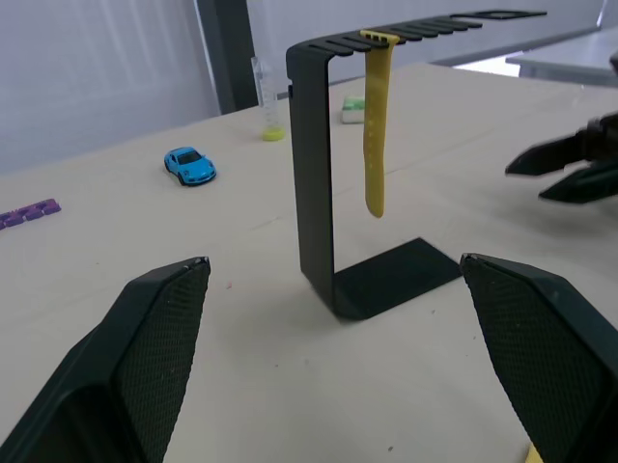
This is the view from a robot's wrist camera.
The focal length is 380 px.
Question: The surface at <193, 175> — depth?
A: 0.193 m
B: 0.457 m
C: 0.297 m
Answer: B

Question: Estimate the camera's range to the surface at <158, 186>.
A: 0.476 m
B: 0.333 m
Answer: A

Question: Report the point-to-point distance between the surface at <311, 351> and the surface at <394, 239>.
A: 0.410 m
B: 0.135 m
C: 0.236 m
D: 0.078 m
Answer: B

Question: What's the z-distance of the surface at <394, 239> from the camera?
A: 1.118 m
B: 0.493 m
C: 0.327 m
D: 0.742 m
Answer: C

Question: i need the depth for the surface at <311, 351>
A: 0.140 m
B: 0.237 m
Answer: B

Question: Estimate the camera's range to the surface at <296, 130>.
A: 0.105 m
B: 0.212 m
C: 0.149 m
Answer: B

